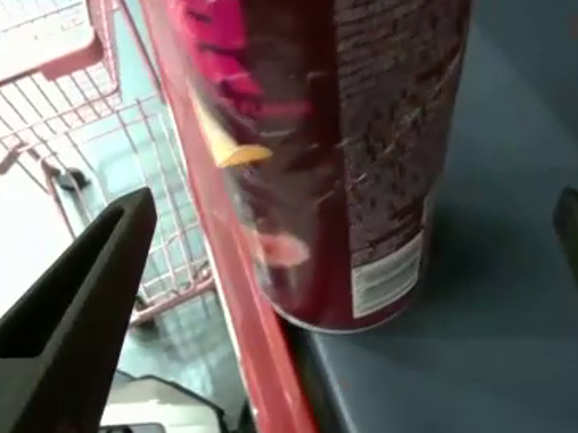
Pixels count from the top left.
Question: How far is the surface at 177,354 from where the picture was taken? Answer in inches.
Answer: about 46.8 inches

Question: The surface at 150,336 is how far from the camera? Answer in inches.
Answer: about 48.1 inches

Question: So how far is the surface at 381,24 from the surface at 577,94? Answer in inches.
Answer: about 7.4 inches

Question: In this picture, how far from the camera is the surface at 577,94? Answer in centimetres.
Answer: about 23.5 centimetres

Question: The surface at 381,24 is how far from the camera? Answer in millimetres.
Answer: about 91 millimetres

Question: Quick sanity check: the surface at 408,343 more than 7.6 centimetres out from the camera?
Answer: yep

